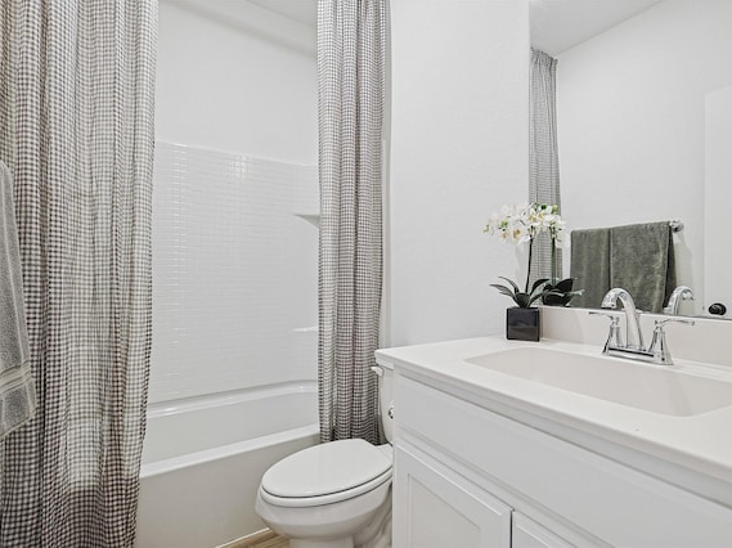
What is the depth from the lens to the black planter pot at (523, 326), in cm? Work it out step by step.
Edge pixels: (523, 307), (523, 341)
True size parallel to the image plane ≈ 9.9 cm
Size in pixels = 341 − 307 = 34 px
Focal length ≈ 400 px
Distance = focal length × true size / size in pixels = 400 × 9.9 / 34 = 116.5 cm
